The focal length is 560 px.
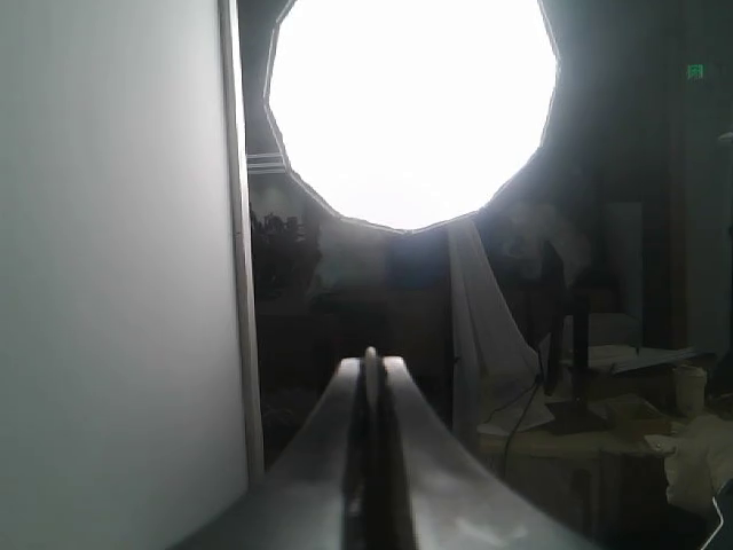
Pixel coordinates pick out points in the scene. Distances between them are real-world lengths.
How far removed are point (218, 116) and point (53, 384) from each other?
0.759 meters

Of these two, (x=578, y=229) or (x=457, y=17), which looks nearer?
(x=457, y=17)

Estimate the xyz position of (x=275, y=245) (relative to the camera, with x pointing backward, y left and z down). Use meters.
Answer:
(-3.183, 0.504, -0.019)

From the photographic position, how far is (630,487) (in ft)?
4.593

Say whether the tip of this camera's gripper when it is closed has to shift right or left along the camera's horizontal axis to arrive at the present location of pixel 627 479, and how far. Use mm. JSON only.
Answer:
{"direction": "right", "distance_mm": 647}

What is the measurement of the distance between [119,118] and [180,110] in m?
0.225

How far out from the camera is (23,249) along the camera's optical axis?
75.3 centimetres

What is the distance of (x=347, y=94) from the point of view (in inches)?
71.50

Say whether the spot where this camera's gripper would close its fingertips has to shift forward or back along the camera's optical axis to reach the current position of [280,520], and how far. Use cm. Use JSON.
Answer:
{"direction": "back", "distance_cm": 5.7}

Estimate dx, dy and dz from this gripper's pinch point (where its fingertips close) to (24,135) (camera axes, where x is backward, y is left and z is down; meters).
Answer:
(-0.640, 0.455, -0.183)

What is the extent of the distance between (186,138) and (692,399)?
5.429ft

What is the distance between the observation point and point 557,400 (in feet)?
6.216

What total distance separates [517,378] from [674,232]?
172.4 cm

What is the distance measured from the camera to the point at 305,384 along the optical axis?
3.161m

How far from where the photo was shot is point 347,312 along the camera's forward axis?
9.998ft

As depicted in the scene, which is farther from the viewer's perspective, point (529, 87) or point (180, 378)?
point (529, 87)

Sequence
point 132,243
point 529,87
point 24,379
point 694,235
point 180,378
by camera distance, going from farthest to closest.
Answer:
point 694,235 > point 529,87 > point 180,378 > point 132,243 > point 24,379

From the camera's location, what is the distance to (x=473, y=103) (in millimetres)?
1748

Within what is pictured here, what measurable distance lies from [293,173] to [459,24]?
0.697m

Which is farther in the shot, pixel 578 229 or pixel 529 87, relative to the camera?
pixel 578 229

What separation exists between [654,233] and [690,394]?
1.765 metres

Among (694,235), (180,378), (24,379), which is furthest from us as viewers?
(694,235)

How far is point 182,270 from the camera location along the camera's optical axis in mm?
1181

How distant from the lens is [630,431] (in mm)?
1575

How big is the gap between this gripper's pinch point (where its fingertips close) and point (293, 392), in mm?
3188

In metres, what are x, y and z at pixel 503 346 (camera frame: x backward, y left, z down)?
(-2.308, -0.567, 0.398)

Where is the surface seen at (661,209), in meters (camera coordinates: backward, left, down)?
(-3.294, -1.719, -0.232)
